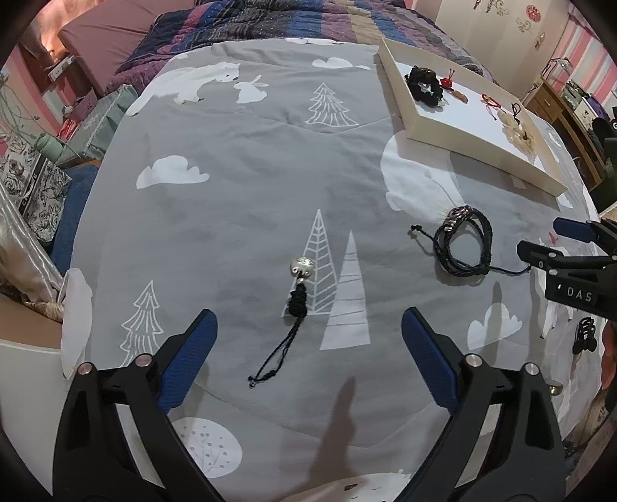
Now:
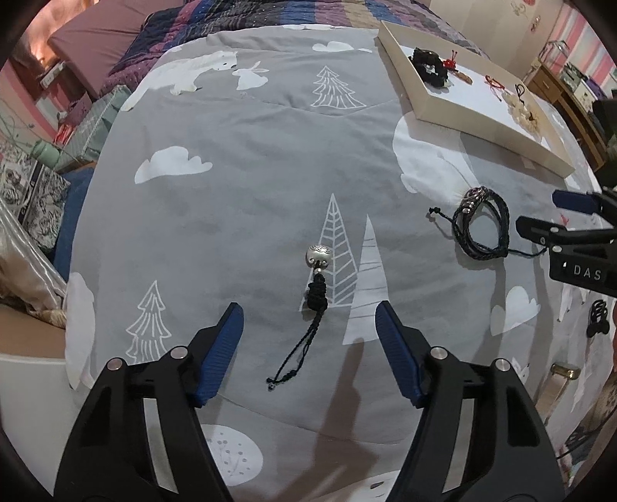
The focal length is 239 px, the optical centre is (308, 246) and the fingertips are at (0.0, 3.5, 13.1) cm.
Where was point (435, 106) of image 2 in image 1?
[424, 126]
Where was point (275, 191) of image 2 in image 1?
[266, 204]
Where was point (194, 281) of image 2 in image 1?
[187, 284]
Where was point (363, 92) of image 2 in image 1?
[357, 110]
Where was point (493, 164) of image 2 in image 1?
[480, 184]
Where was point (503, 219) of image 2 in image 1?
[486, 238]
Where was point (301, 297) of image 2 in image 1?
[283, 304]
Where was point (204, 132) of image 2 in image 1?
[203, 144]
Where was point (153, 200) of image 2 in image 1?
[152, 207]
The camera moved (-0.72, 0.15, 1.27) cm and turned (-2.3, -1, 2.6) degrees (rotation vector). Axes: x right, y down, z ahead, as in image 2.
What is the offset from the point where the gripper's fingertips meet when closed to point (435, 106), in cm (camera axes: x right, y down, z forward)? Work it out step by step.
In image 1: (424, 126)
Lens distortion: too large to triangulate
Depth ≈ 17.6 cm
Right of the camera ≈ 12.1 cm
Down from the camera ≈ -13.3 cm
Offset = (right, down, depth) - fingertips = (12.1, -13.3, 17.6) - (0.0, 3.5, 13.1) = (12.1, -16.8, 4.5) cm
If I closed now, would that point be between the fingertips? no
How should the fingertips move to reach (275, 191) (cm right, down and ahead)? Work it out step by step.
In image 1: (266, 204)
Lens distortion: small
Without the rotation = (266, 204) rotated by (2.3, 1, -2.6) degrees = (268, 196)
Parallax in x = 268 - 275 = -7 px, too small to triangulate
Depth ≈ 16.4 cm
Right of the camera = (x - centre x) · depth / focal length = (275 - 308) · 16.4 / 239 = -2.3 cm
Down from the camera = (y - centre y) · depth / focal length = (191 - 246) · 16.4 / 239 = -3.8 cm
Offset = (right, down, depth) - fingertips = (-2.3, -3.8, 16.4) - (0.0, 3.5, 13.1) = (-2.3, -7.3, 3.3) cm
If I closed now, would that point be between the fingertips? no
